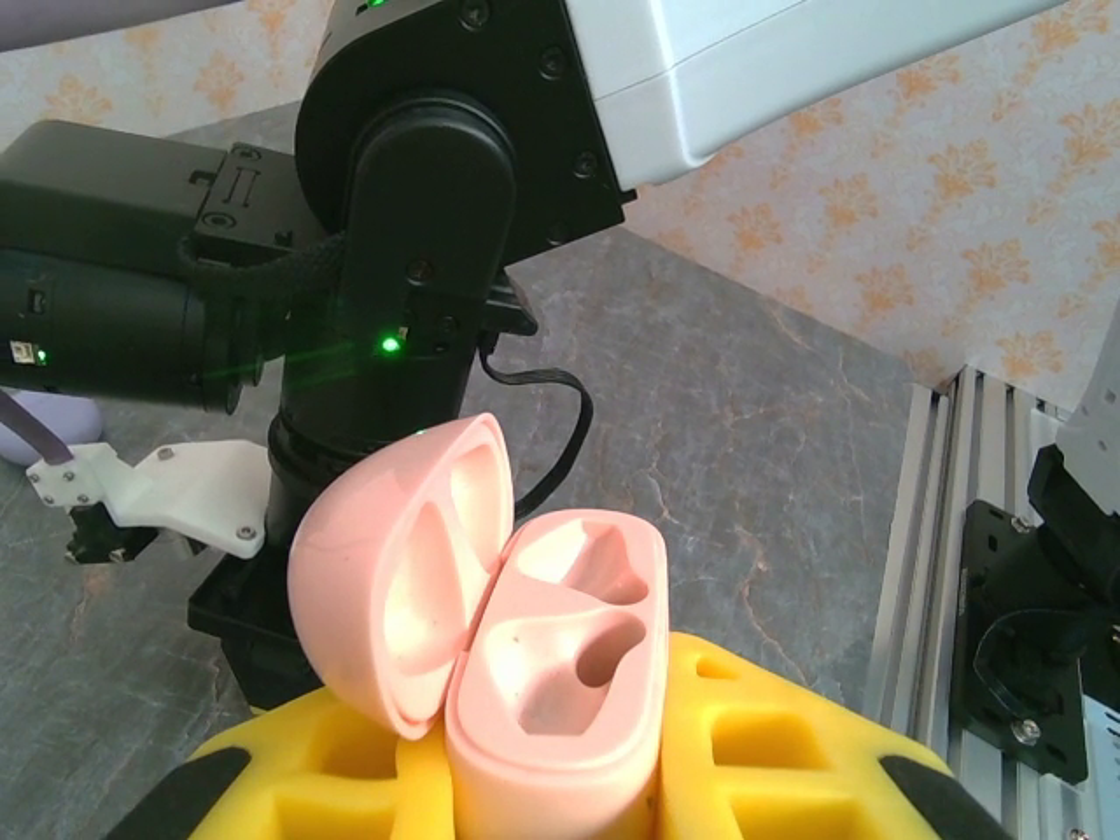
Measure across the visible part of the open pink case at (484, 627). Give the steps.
Physical size ≈ 3.8 cm
Endpoints: (296, 627), (667, 627)
Apparent size = 667 − 296 = 371 px
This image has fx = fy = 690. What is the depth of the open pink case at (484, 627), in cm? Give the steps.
Distance = focal length × physical size ÷ apparent size = 690 × 3.8 ÷ 371 = 7.1 cm
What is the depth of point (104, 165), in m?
0.17
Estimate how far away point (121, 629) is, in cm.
30.8
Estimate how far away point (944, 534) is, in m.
0.49
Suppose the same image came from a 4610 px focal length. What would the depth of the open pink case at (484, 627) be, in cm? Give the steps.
Distance = focal length × physical size ÷ apparent size = 4610 × 3.8 ÷ 371 = 47.2 cm
